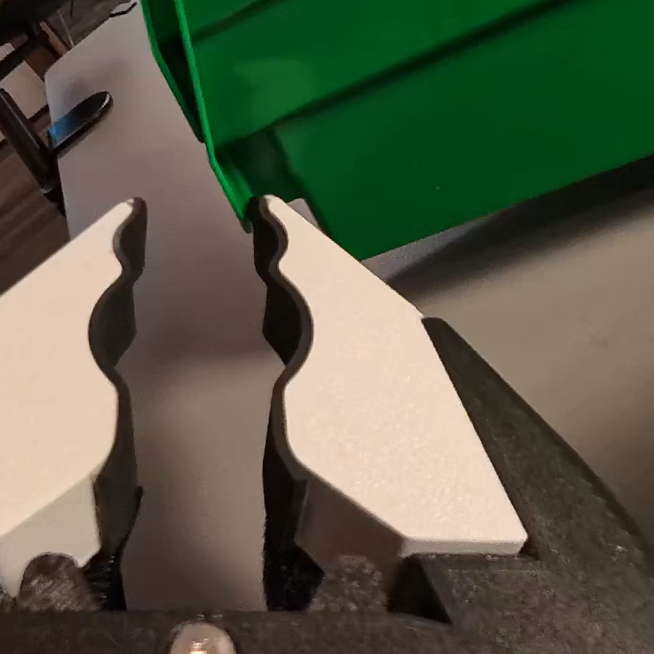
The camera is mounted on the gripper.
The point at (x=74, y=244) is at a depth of 103 mm.
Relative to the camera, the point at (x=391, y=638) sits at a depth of 58 mm.
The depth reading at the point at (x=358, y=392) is 87 mm.
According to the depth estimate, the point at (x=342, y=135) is 144 mm from the camera.
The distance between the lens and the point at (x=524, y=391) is 176 mm.
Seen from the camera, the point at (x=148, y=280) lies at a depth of 282 mm.
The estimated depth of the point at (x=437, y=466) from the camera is 79 mm.
